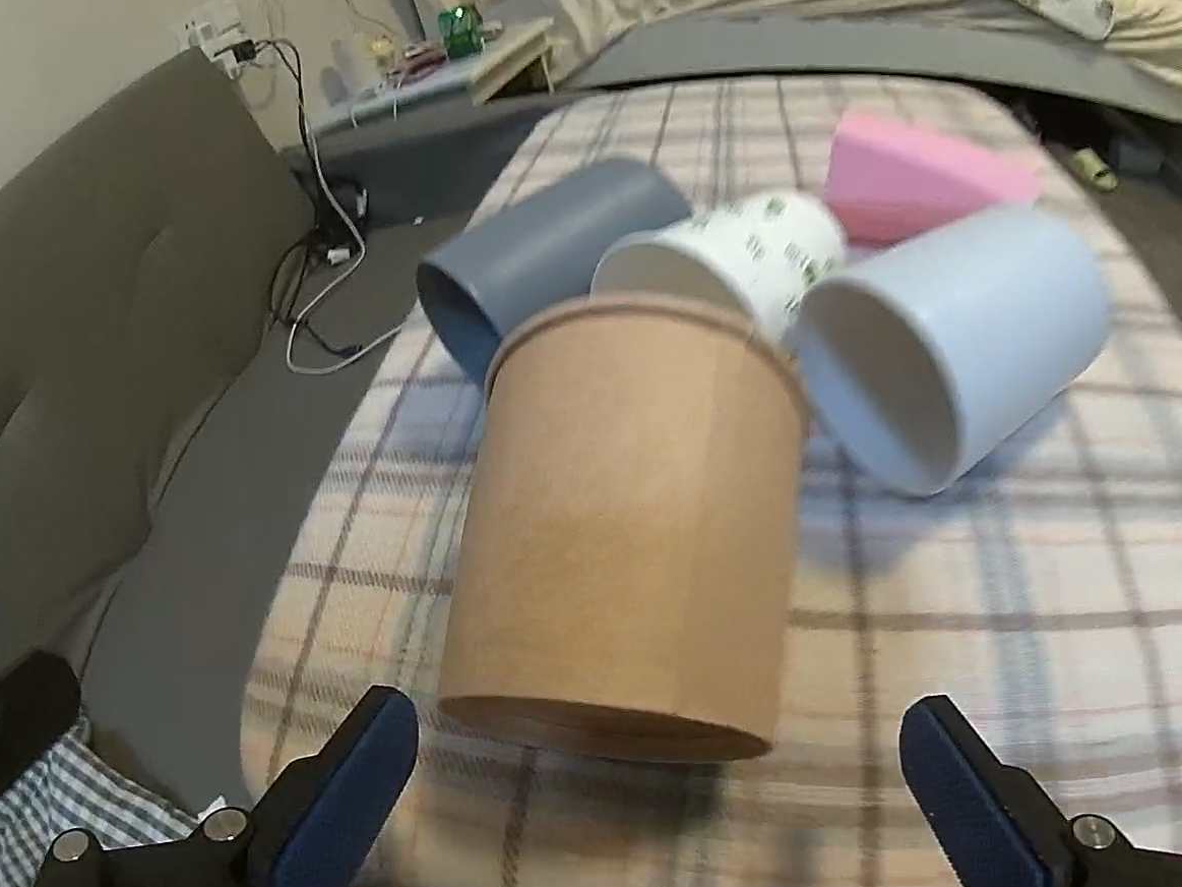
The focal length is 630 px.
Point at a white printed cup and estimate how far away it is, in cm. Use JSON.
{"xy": [749, 256], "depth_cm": 18.0}
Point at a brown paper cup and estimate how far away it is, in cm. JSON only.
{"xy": [630, 527], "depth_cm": 11.2}
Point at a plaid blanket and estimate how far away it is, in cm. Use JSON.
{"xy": [1105, 591], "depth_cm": 15.9}
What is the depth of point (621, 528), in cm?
11.2
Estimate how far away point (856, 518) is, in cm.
19.1
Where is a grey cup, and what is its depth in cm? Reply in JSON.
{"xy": [535, 256], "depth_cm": 20.3}
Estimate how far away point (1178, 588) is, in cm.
15.2
